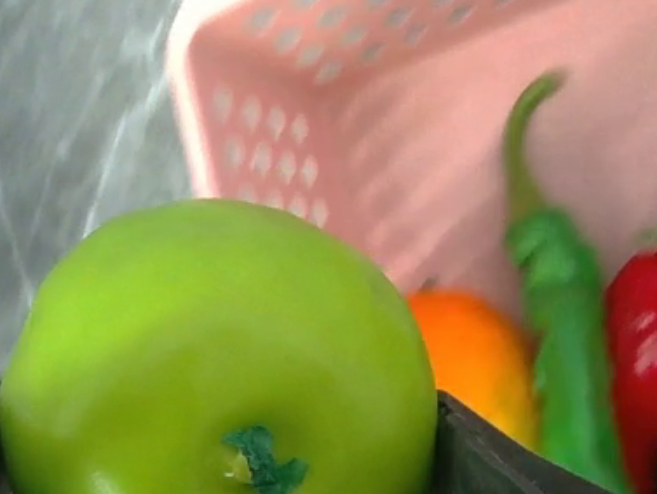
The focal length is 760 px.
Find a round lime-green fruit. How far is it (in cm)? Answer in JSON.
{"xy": [192, 332], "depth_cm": 10.6}
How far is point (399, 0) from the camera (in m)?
0.21
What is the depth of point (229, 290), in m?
0.11
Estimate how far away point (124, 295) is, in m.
0.11
